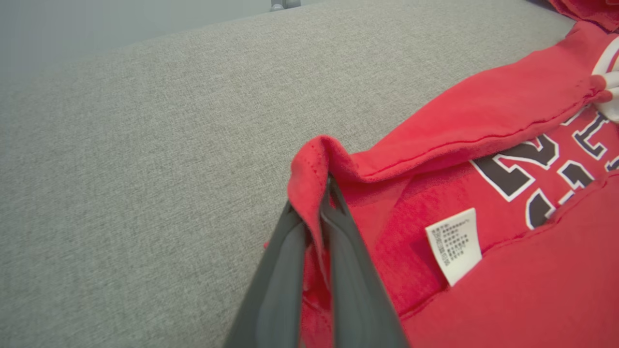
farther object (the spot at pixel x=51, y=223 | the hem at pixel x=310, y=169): the spot at pixel x=51, y=223
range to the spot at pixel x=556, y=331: 10.2 centimeters
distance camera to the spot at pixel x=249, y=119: 16.8 centimeters
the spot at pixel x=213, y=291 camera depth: 11.0 centimeters
